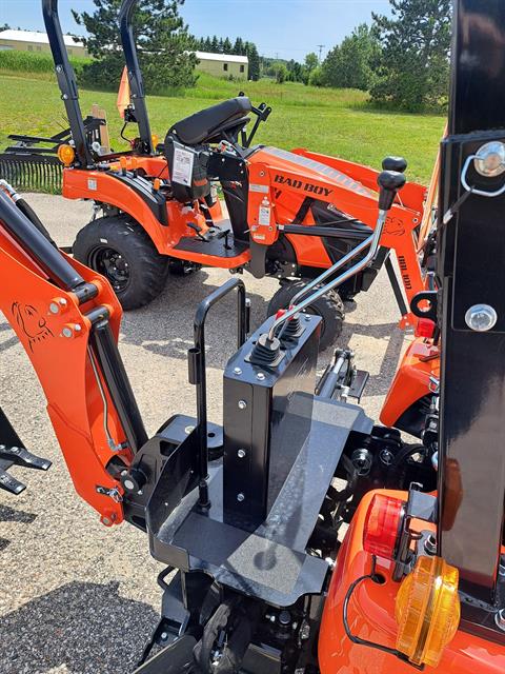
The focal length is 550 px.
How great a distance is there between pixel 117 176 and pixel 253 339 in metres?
4.01

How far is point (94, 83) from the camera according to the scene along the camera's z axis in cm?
3862

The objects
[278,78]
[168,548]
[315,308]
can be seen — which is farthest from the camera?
[278,78]

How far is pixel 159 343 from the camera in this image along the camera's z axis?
16.2 ft

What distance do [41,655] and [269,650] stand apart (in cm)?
113

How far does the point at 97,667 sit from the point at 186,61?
137ft

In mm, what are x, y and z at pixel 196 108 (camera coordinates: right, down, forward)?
(-2798, -11322, 27578)

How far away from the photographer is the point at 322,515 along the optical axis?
7.42 feet

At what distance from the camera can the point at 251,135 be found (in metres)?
5.64

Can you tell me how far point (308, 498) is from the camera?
2014mm

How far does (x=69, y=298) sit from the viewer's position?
76.9 inches

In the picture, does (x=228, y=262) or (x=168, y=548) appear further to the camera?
(x=228, y=262)

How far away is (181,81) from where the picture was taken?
1484 inches

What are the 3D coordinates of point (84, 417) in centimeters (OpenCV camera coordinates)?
(-65, 31, 214)

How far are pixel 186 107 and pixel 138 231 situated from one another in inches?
978

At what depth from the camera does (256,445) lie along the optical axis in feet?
5.85

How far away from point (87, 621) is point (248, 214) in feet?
11.3

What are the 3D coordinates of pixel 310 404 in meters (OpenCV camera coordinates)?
(0.25, 0.29, 2.35)

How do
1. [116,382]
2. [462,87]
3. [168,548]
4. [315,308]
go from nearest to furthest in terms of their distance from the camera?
1. [462,87]
2. [168,548]
3. [116,382]
4. [315,308]

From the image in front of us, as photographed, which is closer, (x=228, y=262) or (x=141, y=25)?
(x=228, y=262)

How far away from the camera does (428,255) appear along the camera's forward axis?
4.67 meters

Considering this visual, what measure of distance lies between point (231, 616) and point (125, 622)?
0.97 metres

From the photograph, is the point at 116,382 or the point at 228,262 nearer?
the point at 116,382
